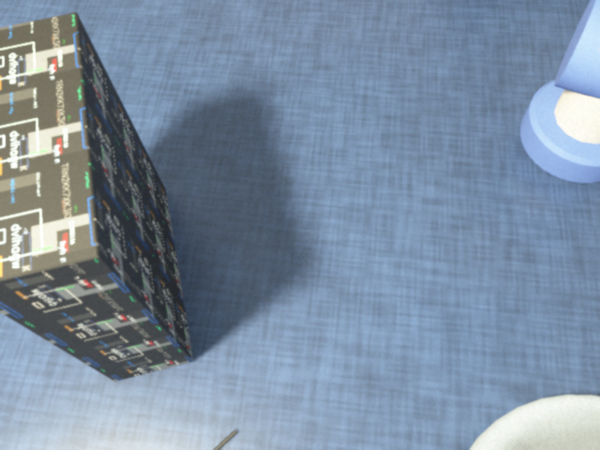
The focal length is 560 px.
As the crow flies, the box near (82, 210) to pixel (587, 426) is 37.2 cm.
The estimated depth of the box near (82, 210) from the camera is 27.5 cm.
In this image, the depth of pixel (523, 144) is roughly 52.5 cm.
